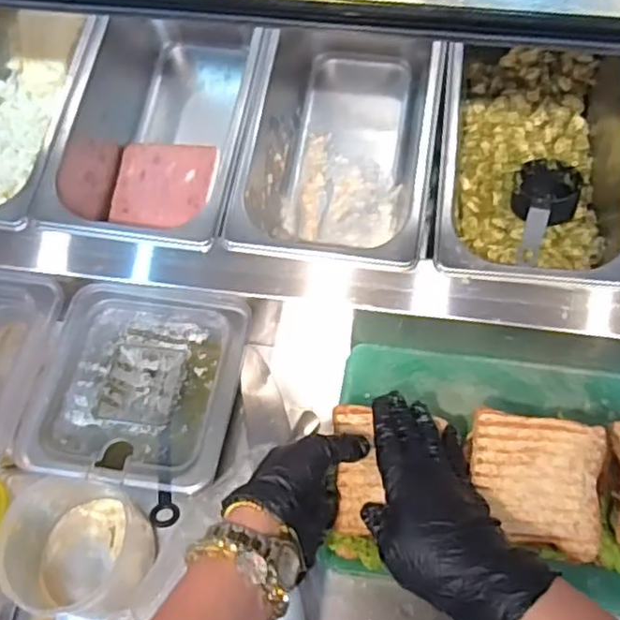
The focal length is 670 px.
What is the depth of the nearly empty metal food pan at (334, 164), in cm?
66.7
